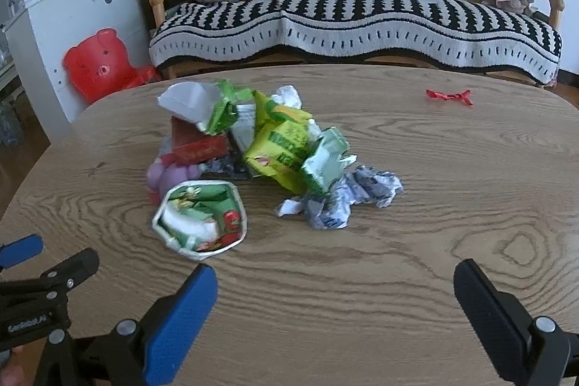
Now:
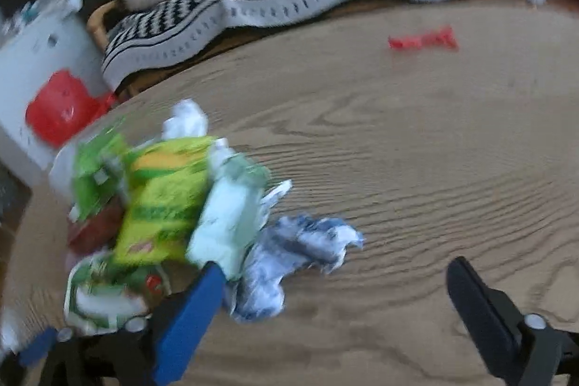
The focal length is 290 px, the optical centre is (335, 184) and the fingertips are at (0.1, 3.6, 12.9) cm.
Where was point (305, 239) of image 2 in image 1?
[377, 178]
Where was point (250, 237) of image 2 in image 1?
[337, 175]
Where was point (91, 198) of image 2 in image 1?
[220, 120]
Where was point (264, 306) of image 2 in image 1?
[339, 217]
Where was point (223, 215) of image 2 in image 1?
[316, 161]
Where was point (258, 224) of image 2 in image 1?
[339, 172]
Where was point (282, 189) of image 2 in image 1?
[351, 159]
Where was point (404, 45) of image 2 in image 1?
[436, 96]
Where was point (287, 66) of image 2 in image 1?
[352, 89]
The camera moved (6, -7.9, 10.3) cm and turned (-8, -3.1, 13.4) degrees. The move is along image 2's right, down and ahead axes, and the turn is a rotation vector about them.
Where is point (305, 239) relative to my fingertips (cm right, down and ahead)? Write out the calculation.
Same point in image 1: (377, 178)
Lens distortion: small
With the camera's turn undone = (377, 178) rotated by (8, 3.1, -13.4) degrees = (386, 125)
Parallax in y = 125 - 239 = -114 px
Pixels from centre = 125 - 184 = -59 px
Depth = (focal length * move down - pixels from centre * move ahead) / parallax = (290 * (-7.9) - (-59) * 10.3) / (-114) = (-2291 - (-607.7)) / (-114) = -1683.3 / (-114) = 14.8 cm
Right of the camera = (x - centre x) * depth / focal length = (305 - 335) * 14.8 / 290 = -1.5 cm
Down from the camera = (y - centre y) * depth / focal length = (239 - 184) * 14.8 / 290 = 2.8 cm
Offset = (right, down, depth) - fingertips = (-1.5, 2.8, 14.8) - (0.1, 3.6, 12.9) = (-1.6, -0.8, 1.9) cm
Between the fingers? no
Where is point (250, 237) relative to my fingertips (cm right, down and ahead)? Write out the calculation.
Same point in image 1: (337, 175)
Lens distortion: small
With the camera's turn undone = (337, 175) rotated by (8, 3.1, -13.4) degrees = (346, 132)
Parallax in y = 132 - 237 = -105 px
Pixels from centre = 132 - 184 = -52 px
Depth = (focal length * move down - pixels from centre * move ahead) / parallax = (290 * (-7.9) - (-52) * 10.3) / (-105) = (-2291 - (-535.6)) / (-105) = -1755.4 / (-105) = 16.7 cm
Right of the camera: about -5.1 cm
Down from the camera: about 3.2 cm
Offset = (right, down, depth) - fingertips = (-5.1, 3.2, 16.7) - (0.1, 3.6, 12.9) = (-5.2, -0.4, 3.8) cm
Between the fingers? no
